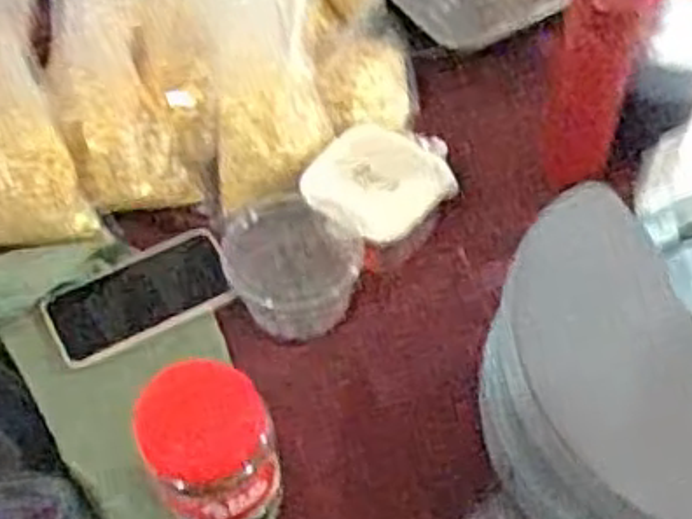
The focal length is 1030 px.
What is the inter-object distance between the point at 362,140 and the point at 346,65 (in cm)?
10.0

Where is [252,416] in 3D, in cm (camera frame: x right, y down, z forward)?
(-6.4, 10.8, 70.4)

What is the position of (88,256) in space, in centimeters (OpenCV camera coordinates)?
(-22.1, -0.2, 89.2)

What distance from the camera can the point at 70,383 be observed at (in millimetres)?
841

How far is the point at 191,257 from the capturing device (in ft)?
2.977

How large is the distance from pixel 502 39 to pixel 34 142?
0.450 meters

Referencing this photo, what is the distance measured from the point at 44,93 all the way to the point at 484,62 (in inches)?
15.94

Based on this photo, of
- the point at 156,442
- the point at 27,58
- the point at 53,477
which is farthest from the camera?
the point at 27,58

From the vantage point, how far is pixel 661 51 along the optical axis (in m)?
0.870

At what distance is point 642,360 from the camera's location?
0.732 m

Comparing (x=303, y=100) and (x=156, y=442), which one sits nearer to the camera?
(x=156, y=442)

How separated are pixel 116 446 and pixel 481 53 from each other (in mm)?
505

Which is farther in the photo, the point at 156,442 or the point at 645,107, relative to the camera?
the point at 645,107

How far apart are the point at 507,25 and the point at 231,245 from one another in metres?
0.380

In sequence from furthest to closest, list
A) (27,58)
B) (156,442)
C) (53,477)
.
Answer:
(27,58), (53,477), (156,442)

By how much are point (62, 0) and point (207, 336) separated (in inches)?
11.47

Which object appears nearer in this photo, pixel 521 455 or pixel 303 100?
pixel 521 455

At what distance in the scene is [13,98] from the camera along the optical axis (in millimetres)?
872

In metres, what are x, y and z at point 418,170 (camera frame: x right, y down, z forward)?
(0.063, -0.077, 0.896)

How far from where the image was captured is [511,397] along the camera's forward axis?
2.471 ft

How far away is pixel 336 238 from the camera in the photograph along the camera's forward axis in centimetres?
85.2

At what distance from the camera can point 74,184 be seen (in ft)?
2.900

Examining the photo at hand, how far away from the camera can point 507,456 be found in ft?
2.459
